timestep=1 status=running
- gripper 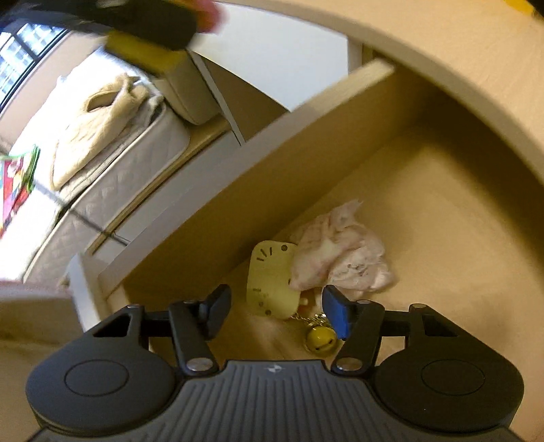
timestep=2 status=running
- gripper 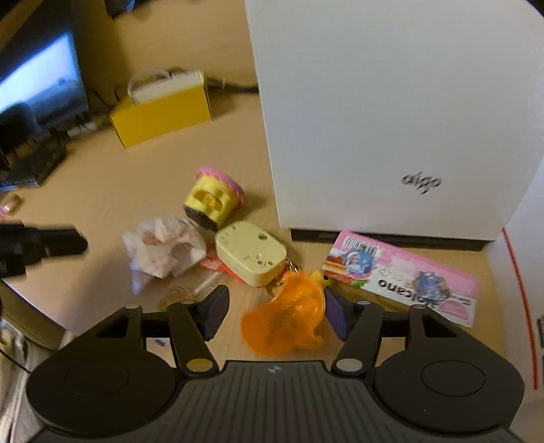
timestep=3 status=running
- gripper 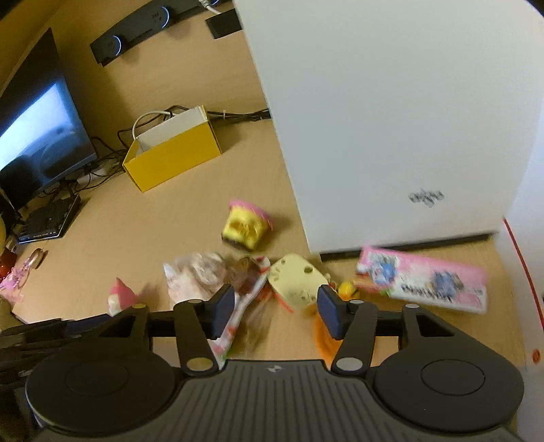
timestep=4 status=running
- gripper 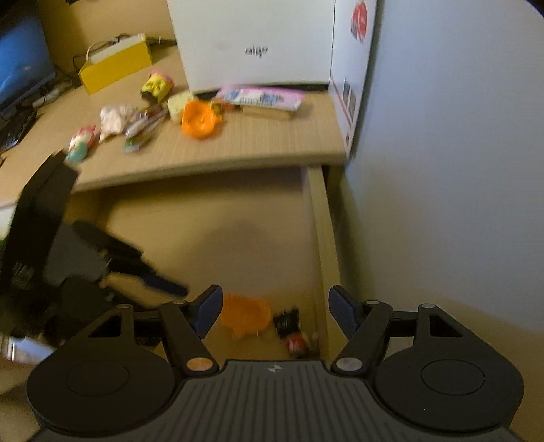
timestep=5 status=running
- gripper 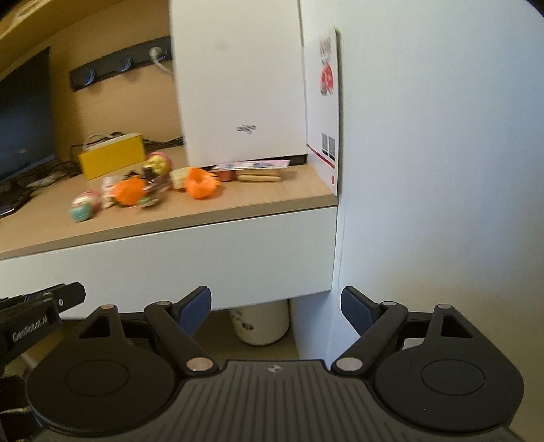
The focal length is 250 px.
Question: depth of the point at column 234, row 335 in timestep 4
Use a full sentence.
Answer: The point at column 234, row 335 in timestep 4 appears at a camera distance of 0.289 metres.

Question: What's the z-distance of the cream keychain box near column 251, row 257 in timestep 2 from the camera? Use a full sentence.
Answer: The camera depth at the cream keychain box near column 251, row 257 in timestep 2 is 0.135 metres.

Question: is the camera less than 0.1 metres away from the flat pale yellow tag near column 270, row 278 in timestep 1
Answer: Nope.

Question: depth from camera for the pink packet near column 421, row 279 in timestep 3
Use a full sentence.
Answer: The pink packet near column 421, row 279 in timestep 3 has a depth from the camera of 0.160 metres.

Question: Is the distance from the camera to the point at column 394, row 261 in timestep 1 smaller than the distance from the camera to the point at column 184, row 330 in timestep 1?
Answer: Nope.

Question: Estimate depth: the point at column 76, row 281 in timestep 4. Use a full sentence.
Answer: The picture puts the point at column 76, row 281 in timestep 4 at a depth of 0.129 metres.

